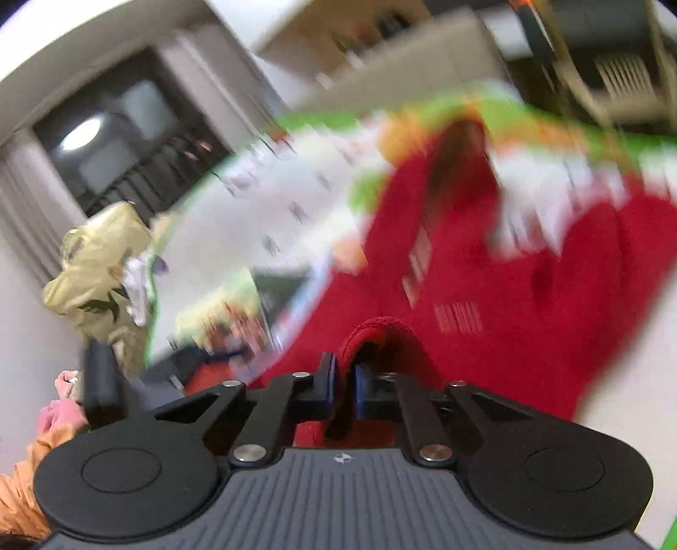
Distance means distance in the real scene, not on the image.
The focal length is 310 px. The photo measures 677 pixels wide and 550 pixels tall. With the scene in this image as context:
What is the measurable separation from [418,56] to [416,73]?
8.9 cm

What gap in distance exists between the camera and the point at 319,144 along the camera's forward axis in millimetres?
789

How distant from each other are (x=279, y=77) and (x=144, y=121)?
127.0 cm

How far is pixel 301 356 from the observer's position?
0.352m

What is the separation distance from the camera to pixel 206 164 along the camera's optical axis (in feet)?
8.005

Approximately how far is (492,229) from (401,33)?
1844 millimetres

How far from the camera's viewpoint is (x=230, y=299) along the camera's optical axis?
61.5 centimetres

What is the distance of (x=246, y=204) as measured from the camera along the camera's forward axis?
2.349 feet

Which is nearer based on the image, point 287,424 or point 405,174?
point 287,424

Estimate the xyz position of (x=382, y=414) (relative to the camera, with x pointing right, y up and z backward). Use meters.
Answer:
(0.012, -0.037, -0.088)

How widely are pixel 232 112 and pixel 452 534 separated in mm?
3032

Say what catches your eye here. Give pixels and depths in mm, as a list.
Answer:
- yellowish bag (95, 270): 893 mm

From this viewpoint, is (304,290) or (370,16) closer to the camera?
(304,290)

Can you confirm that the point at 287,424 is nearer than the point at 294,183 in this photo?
Yes

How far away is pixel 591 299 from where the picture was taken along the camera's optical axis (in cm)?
17.3

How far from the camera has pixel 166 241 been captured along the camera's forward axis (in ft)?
2.345

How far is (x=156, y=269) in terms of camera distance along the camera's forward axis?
71.1 centimetres

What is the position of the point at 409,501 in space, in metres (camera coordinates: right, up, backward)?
(0.011, -0.036, -0.044)
